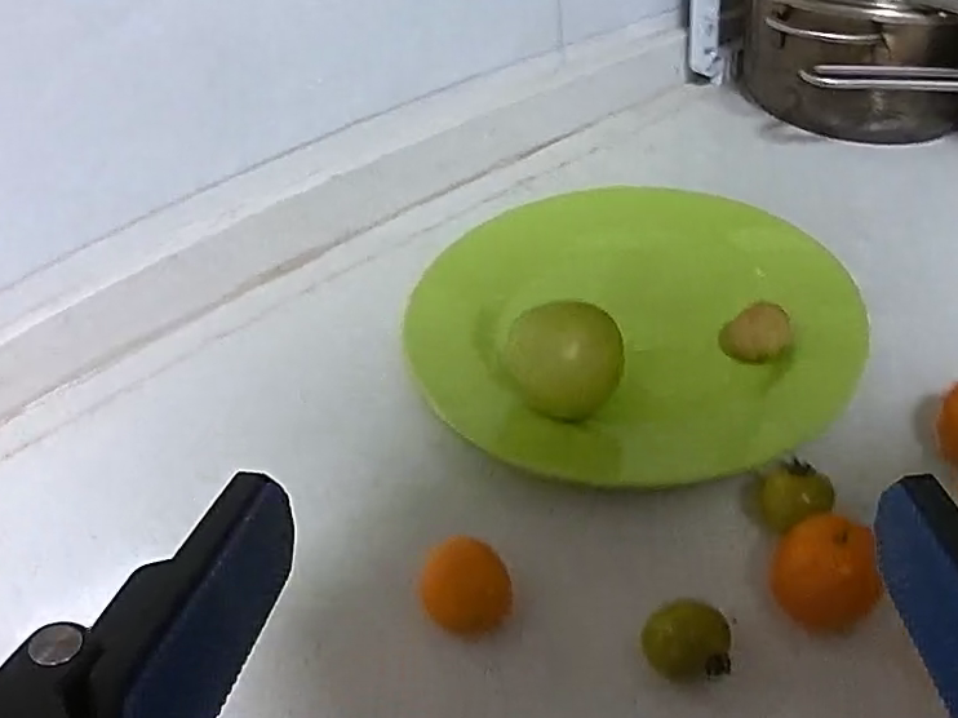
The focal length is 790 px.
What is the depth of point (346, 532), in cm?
29.3
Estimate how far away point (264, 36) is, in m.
0.40
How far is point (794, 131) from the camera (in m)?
0.57
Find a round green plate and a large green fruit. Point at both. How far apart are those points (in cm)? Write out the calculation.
Round green plate: at (668, 265), depth ≈ 42.7 cm
Large green fruit: at (560, 353), depth ≈ 31.4 cm
Offset in the image plane ≈ 6.5 cm
Depth offset = 42.7 − 31.4 = 11.3 cm
Total distance = √(offset in the image plane² + depth offset²) = √(6.5² + 11.3²) = 13.0 cm
